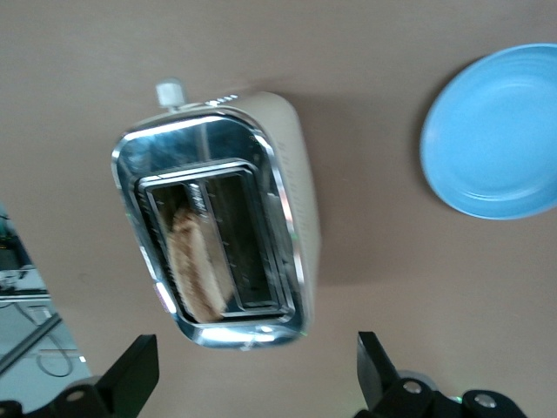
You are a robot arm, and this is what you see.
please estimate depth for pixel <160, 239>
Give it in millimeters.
319 mm.

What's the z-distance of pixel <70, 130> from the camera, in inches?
19.1 in.

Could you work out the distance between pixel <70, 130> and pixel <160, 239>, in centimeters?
29.2 cm.

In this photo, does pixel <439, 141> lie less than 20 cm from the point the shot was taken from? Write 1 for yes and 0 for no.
0

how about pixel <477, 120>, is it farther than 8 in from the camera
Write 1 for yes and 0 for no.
1

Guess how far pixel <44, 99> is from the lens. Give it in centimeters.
47.4 cm.

